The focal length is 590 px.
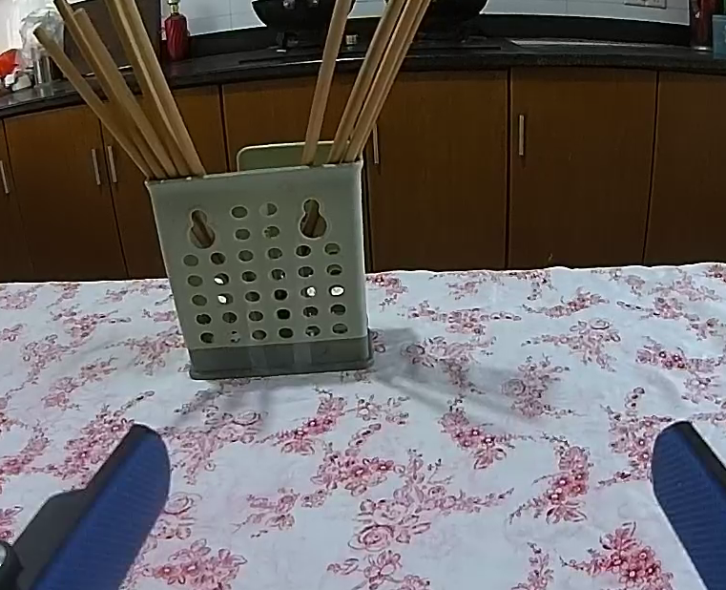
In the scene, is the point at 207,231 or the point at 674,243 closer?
the point at 207,231

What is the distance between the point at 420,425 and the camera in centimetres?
34.2

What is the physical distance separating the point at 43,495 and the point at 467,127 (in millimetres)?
1376

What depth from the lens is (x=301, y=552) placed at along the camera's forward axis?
0.26 meters

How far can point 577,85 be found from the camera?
4.565ft

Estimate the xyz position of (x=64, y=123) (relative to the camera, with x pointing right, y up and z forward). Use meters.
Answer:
(-0.894, 0.492, 1.525)

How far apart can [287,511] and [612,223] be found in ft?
4.91

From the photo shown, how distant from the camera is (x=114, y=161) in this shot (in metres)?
1.57

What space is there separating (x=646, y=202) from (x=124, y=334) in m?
1.48

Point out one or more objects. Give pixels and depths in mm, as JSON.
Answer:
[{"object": "holder", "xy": [269, 268], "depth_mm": 366}]

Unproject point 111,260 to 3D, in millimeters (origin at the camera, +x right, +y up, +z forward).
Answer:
(-786, 101, 1707)

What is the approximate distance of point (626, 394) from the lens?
35.0 cm

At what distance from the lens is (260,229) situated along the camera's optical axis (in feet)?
1.16

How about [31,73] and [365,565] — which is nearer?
[365,565]

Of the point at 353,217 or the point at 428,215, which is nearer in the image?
the point at 353,217

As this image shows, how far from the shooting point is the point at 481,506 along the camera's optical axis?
27.9 cm

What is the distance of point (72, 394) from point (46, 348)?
85 mm

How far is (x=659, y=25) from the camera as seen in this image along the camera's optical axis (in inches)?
69.40
